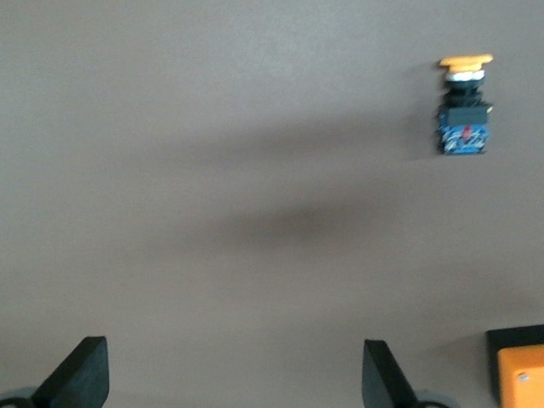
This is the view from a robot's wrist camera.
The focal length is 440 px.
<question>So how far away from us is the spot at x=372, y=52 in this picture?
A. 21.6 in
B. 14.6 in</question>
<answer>B</answer>
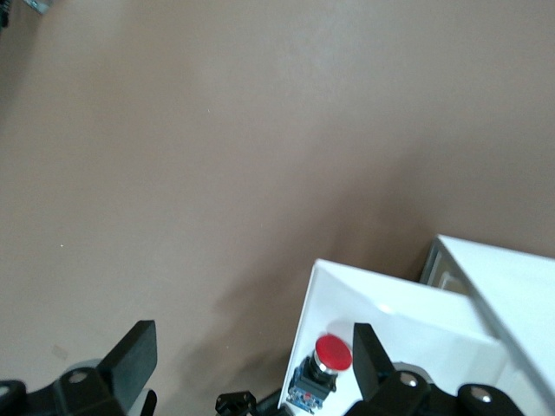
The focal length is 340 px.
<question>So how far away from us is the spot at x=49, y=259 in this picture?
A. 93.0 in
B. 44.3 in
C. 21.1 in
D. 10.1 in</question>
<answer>C</answer>
